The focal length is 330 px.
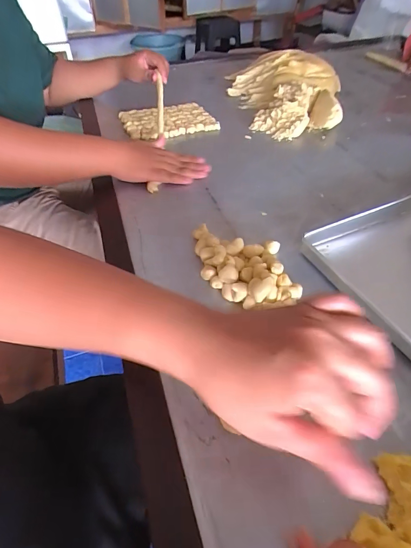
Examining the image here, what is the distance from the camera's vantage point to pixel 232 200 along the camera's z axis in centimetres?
53.8

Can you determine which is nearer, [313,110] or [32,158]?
[32,158]

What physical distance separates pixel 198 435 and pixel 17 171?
0.427 meters

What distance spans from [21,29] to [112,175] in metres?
0.428

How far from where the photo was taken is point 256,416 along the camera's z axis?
7.99 inches

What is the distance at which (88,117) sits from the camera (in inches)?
30.39

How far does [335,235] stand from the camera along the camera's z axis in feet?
1.523

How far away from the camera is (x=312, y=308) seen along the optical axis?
0.752 feet

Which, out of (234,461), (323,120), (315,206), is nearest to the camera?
(234,461)

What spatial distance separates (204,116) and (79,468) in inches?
28.13

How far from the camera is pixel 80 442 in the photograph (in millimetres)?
374

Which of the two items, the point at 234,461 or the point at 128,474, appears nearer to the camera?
the point at 234,461

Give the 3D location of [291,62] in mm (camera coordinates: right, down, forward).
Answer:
(217, -532, 819)

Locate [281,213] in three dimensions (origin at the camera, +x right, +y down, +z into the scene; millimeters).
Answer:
(120, -96, 512)

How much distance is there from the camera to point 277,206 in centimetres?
52.0

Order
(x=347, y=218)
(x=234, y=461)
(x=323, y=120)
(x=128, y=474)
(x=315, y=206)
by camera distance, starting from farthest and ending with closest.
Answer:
(x=323, y=120) → (x=315, y=206) → (x=347, y=218) → (x=128, y=474) → (x=234, y=461)

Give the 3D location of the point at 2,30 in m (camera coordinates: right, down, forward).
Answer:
(-0.388, -0.465, 0.621)

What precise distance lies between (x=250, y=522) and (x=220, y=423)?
77mm

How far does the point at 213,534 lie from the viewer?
0.816 feet

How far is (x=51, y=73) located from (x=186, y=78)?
0.350 meters

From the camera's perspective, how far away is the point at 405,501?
24.9cm

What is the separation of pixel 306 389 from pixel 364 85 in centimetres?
104.0

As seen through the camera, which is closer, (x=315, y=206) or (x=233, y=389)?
(x=233, y=389)
